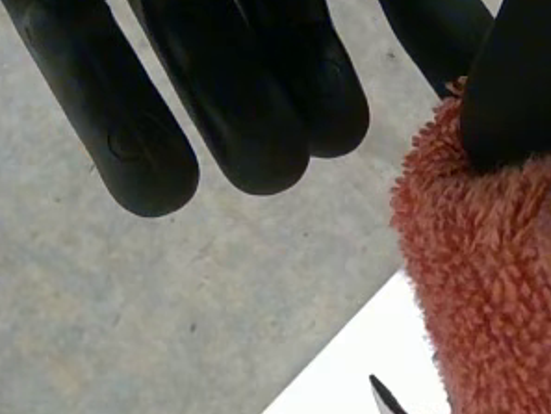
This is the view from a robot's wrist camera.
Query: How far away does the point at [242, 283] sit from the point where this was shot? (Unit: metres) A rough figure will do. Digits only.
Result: 0.67
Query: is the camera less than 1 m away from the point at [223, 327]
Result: yes
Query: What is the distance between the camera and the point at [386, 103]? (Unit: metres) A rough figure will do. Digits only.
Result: 0.69
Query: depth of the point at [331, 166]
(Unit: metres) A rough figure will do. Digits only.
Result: 0.68
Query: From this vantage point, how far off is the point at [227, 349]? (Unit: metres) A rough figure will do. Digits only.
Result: 0.66
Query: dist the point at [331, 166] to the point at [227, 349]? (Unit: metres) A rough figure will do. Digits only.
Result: 0.19
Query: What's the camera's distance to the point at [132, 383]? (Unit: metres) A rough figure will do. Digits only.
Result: 0.65
